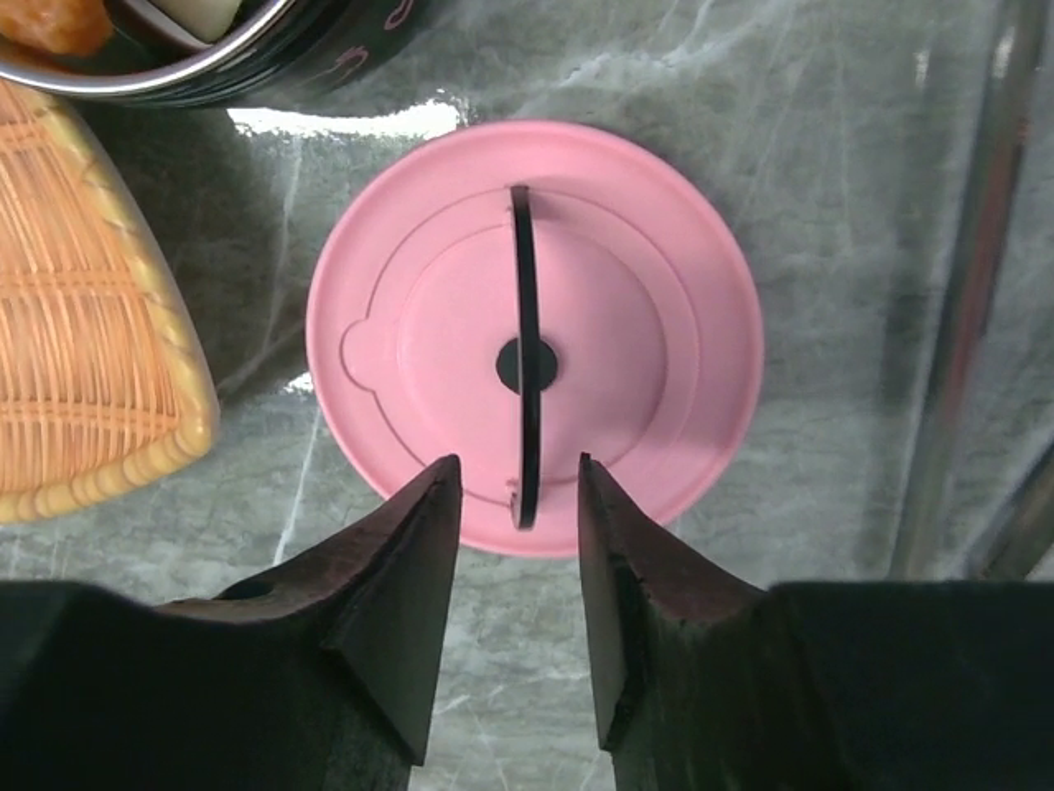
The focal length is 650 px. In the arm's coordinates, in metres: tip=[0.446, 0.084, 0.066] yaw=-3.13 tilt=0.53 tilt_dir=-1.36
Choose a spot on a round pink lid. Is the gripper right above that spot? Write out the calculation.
Round pink lid: at (649, 313)
Spot straight below the gripper: (515, 472)
Gap right in the image ≈ 0.029 m
Gap up in the image ≈ 0.031 m
Image right, in the arm's axes = (cos(yaw), sin(yaw)) = (cos(-3.13), sin(-3.13)) = (-1.000, -0.012)
Image up, in the arm's axes = (-sin(yaw), cos(yaw)) = (0.012, -1.000)
Move = gap right × image right + gap up × image up = 0.029 × (-1.000, -0.012) + 0.031 × (0.012, -1.000) = (-0.029, -0.031) m
Goal = tip + move = (0.446, 0.084) + (-0.029, -0.031) = (0.417, 0.053) m
Length of the move = √((-0.029)² + (-0.031)²) = 0.042 m
Lined up (within 0.02 m)? 0.042 ≥ 0.02, so no
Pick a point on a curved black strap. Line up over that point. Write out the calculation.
Curved black strap: at (524, 501)
Spot straight below the gripper: (515, 472)
Gap right in the image ≈ 0.002 m
Gap up in the image ≈ -0.006 m
Image right, in the arm's axes = (cos(yaw), sin(yaw)) = (cos(-3.13), sin(-3.13)) = (-1.000, -0.012)
Image up, in the arm's axes = (-sin(yaw), cos(yaw)) = (0.012, -1.000)
Move = gap right × image right + gap up × image up = 0.002 × (-1.000, -0.012) + (-0.006) × (0.012, -1.000) = (-0.002, 0.006) m
Goal = tip + move = (0.446, 0.084) + (-0.002, 0.006) = (0.444, 0.090) m
Length of the move = √((-0.002)² + 0.006²) = 0.006 m
Lined up before moving (within 0.02 m)? 0.006 < 0.02, so yes
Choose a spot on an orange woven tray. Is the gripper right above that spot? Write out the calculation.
Orange woven tray: at (107, 396)
Spot straight below the gripper: (515, 472)
Gap right in the image ≈ -0.126 m
Gap up in the image ≈ 0.003 m
Image right, in the arm's axes = (cos(yaw), sin(yaw)) = (cos(-3.13), sin(-3.13)) = (-1.000, -0.012)
Image up, in the arm's axes = (-sin(yaw), cos(yaw)) = (0.012, -1.000)
Move = gap right × image right + gap up × image up = -0.126 × (-1.000, -0.012) + 0.003 × (0.012, -1.000) = (0.126, -0.001) m
Goal = tip + move = (0.446, 0.084) + (0.126, -0.001) = (0.572, 0.083) m
Length of the move = √(0.126² + (-0.001)²) = 0.126 m
Lined up (within 0.02 m)? 0.126 ≥ 0.02, so no
